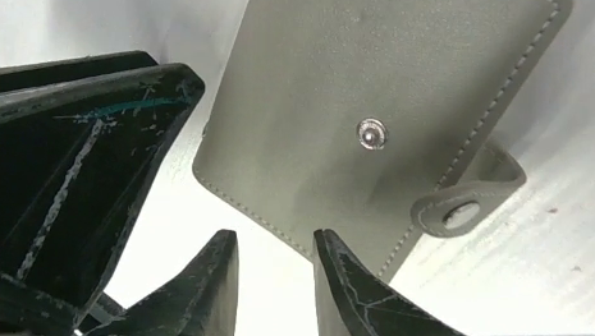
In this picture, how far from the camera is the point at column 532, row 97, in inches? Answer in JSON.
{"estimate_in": 6.0}
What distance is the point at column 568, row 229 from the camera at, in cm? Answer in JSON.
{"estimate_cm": 16.3}
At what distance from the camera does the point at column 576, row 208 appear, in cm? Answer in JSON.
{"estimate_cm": 16.0}
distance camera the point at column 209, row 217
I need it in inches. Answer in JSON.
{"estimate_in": 8.6}
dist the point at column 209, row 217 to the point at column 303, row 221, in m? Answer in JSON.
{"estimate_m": 0.055}
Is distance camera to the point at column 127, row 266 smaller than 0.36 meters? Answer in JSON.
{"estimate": true}
